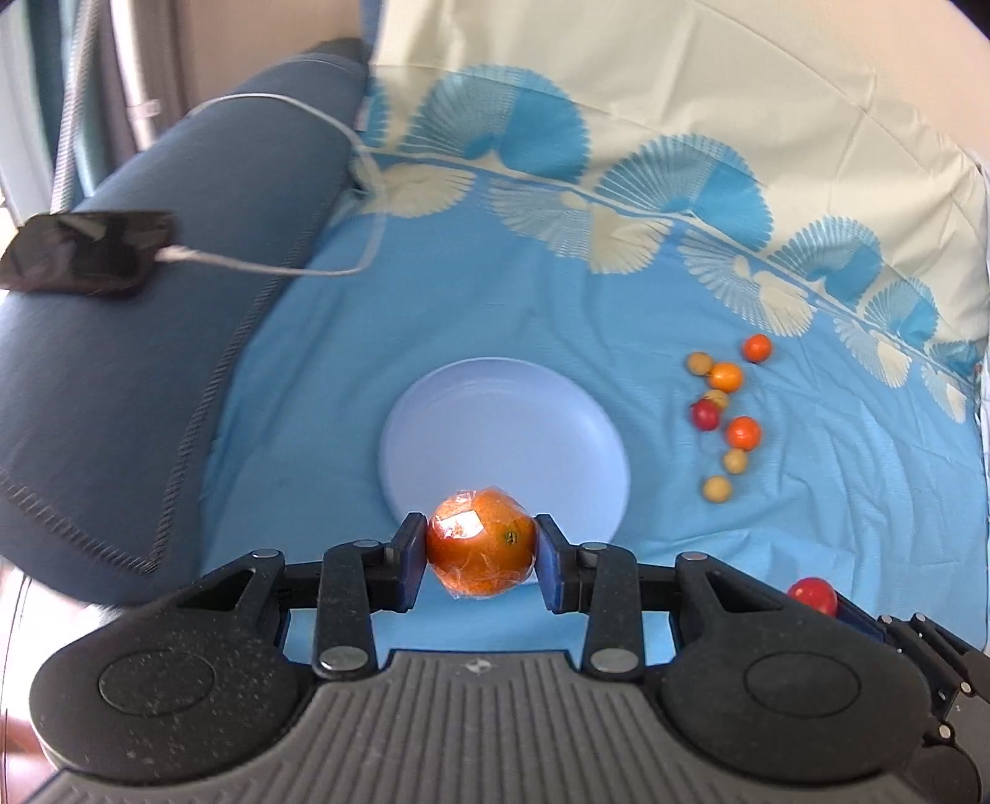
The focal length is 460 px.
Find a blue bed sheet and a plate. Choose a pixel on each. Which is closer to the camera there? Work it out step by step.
Blue bed sheet: pixel (864, 487), depth ≈ 42.2 cm
Plate: pixel (513, 425), depth ≈ 38.2 cm
Depths: 38.2 < 42.2
Closer to the camera: plate
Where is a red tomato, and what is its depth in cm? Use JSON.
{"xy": [706, 411], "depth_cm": 41.6}
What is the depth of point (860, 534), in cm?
38.3
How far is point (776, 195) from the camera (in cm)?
51.9
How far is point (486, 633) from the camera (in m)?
0.285
